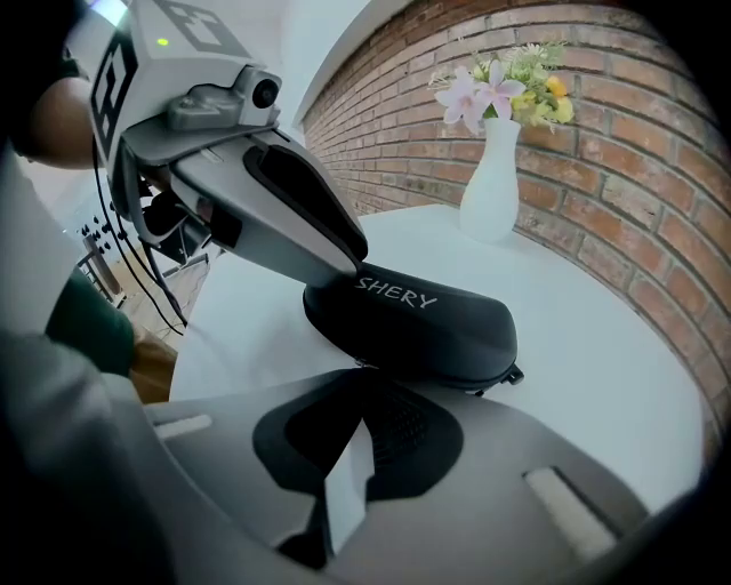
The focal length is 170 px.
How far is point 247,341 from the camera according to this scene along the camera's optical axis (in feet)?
0.46

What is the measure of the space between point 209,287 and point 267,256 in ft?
0.77

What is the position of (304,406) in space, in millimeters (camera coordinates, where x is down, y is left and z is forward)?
(47, 24, 58)

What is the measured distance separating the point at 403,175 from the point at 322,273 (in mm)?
660

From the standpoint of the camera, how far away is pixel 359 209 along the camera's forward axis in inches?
40.64

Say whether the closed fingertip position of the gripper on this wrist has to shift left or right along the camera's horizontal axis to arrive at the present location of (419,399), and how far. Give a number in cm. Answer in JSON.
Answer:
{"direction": "right", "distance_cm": 3.0}

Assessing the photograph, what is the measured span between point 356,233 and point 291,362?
11.1 cm

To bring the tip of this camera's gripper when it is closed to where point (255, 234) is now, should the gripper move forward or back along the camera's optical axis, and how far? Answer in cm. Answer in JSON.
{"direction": "back", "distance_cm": 4.4}

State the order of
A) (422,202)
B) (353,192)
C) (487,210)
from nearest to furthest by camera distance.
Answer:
(487,210) < (422,202) < (353,192)

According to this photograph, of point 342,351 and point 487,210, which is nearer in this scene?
point 342,351

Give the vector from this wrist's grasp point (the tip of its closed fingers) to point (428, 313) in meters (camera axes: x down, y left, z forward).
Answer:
(-0.036, -0.047, 0.000)

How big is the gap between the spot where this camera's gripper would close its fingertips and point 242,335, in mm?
120

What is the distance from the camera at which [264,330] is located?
0.15 m

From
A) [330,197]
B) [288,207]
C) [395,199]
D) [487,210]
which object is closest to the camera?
[288,207]

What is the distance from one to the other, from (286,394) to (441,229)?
35.1 cm

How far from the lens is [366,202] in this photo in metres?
0.93

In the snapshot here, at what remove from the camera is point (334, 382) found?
85mm

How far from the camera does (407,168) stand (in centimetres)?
55.1

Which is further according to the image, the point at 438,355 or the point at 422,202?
the point at 422,202

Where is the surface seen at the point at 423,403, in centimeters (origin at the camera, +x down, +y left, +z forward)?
(4.8, -2.3, 6.1)

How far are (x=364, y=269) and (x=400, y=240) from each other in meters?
0.19

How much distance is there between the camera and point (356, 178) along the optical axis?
36.18 inches

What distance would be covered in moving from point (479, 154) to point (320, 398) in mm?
529

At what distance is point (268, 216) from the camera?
61 mm

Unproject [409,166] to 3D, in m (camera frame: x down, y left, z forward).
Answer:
(-0.431, -0.155, 0.537)

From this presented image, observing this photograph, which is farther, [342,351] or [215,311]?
[215,311]

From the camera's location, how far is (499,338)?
0.08 metres
